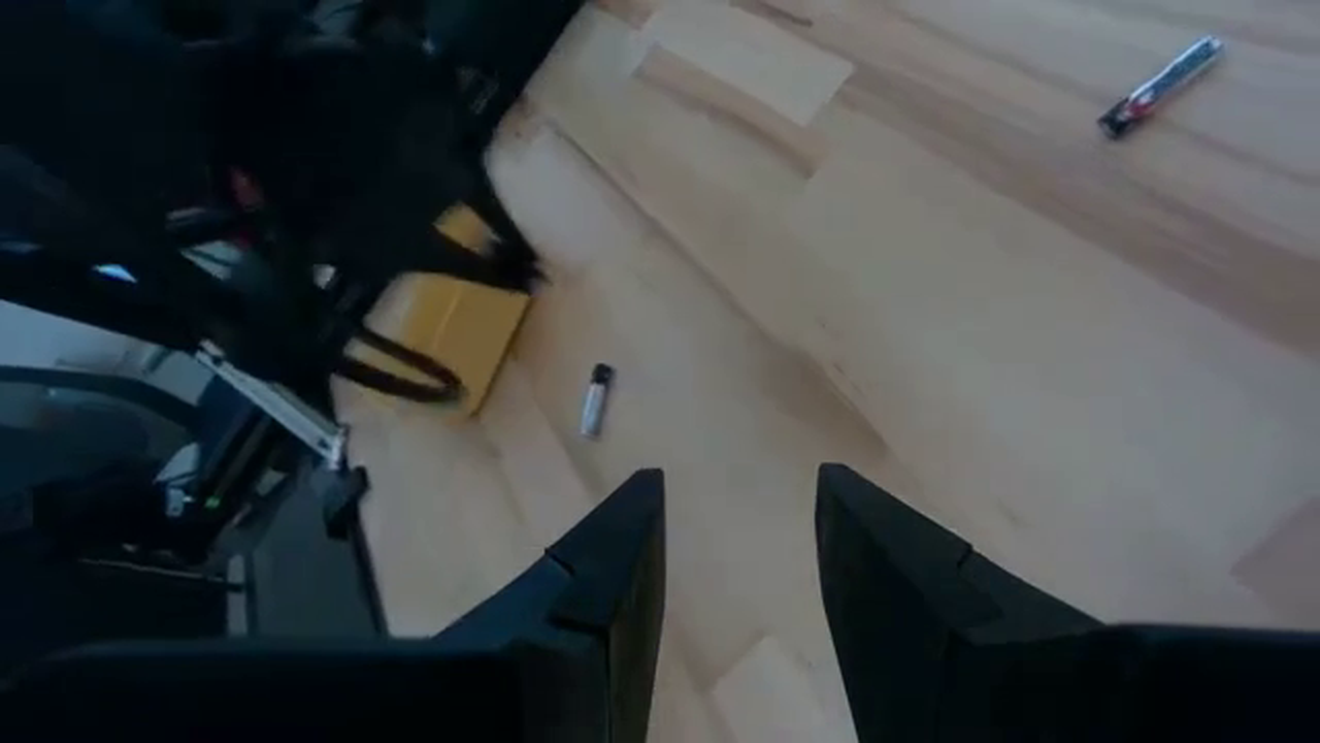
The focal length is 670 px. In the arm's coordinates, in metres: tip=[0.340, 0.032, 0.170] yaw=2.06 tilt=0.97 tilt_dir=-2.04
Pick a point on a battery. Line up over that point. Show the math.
Battery: pixel (1129, 112)
Spot straight below the gripper: (1018, 575)
Gap right in the picture ~ 0.070 m
Gap up in the picture ~ 0.166 m
Picture right, in the arm's axes = (cos(yaw), sin(yaw)) = (cos(2.06), sin(2.06)) = (-0.470, 0.883)
Picture up, in the arm's axes = (-sin(yaw), cos(yaw)) = (-0.883, -0.470)
Move = gap right * picture right + gap up * picture up = 0.070 * (-0.470, 0.883) + 0.166 * (-0.883, -0.470) = (-0.179, -0.016) m
Goal = tip + move = (0.340, 0.032) + (-0.179, -0.016) = (0.161, 0.016) m
Length of the move = sqrt((-0.179)**2 + (-0.016)**2) = 0.180 m
Already lined up (within 0.02 m)? 0.180 >= 0.02, so no
